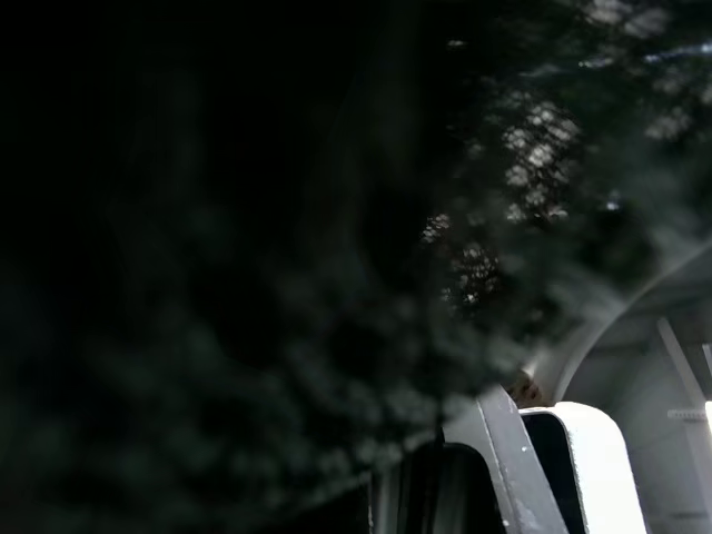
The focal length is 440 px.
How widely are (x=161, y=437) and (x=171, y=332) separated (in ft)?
0.049

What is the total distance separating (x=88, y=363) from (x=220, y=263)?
0.89 inches

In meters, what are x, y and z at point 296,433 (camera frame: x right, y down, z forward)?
(-0.009, 0.024, 0.063)

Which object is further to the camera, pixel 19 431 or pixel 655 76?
pixel 655 76

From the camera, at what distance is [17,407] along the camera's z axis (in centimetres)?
5.5

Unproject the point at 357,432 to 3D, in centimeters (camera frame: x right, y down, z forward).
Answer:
(0.0, 2.4, 6.3)

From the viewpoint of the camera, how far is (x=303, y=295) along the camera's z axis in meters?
0.066

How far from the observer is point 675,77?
0.254 feet

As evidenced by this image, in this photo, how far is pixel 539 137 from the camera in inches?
2.87

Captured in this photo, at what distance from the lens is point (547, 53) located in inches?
2.71

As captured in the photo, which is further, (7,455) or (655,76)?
(655,76)

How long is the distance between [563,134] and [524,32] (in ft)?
0.060

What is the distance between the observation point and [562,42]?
0.069 m

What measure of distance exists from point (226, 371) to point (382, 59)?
49 mm

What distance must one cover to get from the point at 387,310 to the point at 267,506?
1.31 inches

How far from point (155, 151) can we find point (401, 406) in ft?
0.160

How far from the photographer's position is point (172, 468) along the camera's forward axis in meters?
0.060

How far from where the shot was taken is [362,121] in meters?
0.061

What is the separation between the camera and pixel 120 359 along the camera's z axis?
0.201 ft

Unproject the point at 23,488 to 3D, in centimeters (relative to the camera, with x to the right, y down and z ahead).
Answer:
(-4.2, 2.8, 5.4)
